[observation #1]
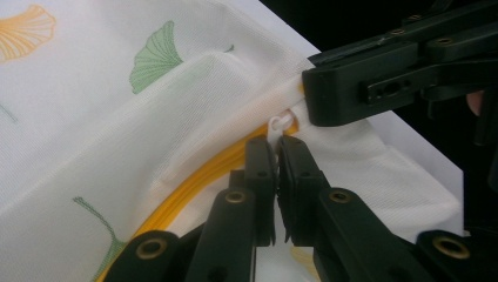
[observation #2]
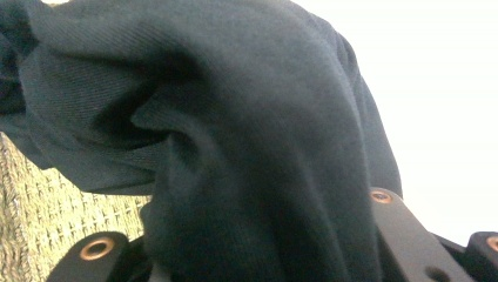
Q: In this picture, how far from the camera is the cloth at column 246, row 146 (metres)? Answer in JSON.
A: {"result_m": 0.058}
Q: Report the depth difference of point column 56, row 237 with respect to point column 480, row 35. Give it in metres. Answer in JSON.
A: {"result_m": -0.184}
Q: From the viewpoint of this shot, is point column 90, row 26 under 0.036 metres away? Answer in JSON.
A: {"result": false}
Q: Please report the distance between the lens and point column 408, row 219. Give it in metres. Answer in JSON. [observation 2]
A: {"result_m": 0.068}
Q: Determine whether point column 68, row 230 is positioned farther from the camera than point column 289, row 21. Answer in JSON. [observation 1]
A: {"result": false}
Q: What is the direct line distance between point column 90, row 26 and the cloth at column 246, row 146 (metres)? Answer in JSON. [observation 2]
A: {"result_m": 0.051}
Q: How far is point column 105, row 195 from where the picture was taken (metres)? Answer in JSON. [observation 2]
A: {"result_m": 0.244}
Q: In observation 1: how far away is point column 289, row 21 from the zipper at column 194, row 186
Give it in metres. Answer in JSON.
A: {"result_m": 0.214}
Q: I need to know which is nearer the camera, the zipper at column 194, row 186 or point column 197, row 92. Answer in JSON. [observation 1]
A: {"result": "zipper at column 194, row 186"}
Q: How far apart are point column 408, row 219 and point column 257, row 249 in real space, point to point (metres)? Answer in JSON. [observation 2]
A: {"result_m": 0.043}
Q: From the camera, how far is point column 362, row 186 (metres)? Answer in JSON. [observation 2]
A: {"result_m": 0.062}
